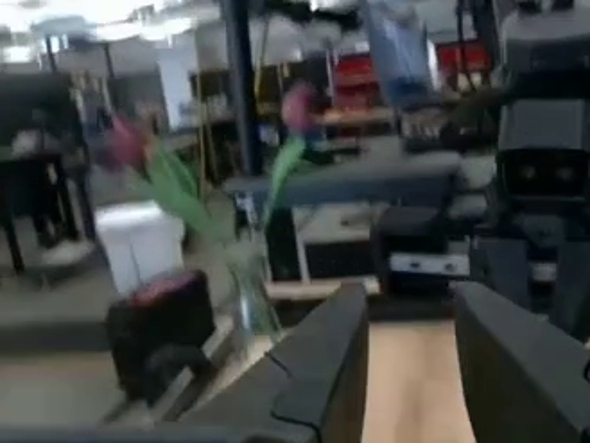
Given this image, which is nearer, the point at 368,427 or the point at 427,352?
the point at 368,427

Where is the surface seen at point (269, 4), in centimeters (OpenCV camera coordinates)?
(-4.8, -43.7, 116.6)

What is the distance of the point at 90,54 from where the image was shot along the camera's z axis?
5.182 metres

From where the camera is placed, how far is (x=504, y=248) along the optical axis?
292 mm

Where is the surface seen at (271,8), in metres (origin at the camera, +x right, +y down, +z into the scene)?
(-0.045, -0.433, 1.175)

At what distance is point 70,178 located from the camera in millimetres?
4717

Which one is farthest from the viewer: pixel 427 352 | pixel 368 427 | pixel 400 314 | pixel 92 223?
pixel 92 223

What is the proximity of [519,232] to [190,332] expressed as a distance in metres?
2.497

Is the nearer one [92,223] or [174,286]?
[174,286]

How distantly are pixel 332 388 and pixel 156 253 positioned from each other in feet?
10.498

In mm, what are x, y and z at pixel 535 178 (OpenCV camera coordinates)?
(128, -23, 296)

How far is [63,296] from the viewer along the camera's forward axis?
3.986 metres

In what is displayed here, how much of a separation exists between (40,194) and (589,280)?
486.8cm

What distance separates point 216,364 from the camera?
68.0 centimetres

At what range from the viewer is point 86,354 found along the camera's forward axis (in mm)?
2999

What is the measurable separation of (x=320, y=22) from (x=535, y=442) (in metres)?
1.324

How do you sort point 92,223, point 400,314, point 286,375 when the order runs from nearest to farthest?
1. point 286,375
2. point 400,314
3. point 92,223

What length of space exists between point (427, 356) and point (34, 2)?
5198mm

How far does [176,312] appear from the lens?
2581 mm

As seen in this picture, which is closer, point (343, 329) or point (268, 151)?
point (343, 329)

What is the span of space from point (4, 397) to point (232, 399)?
2.987m

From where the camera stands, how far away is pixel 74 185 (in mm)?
4744

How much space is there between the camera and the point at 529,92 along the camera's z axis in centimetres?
31.6
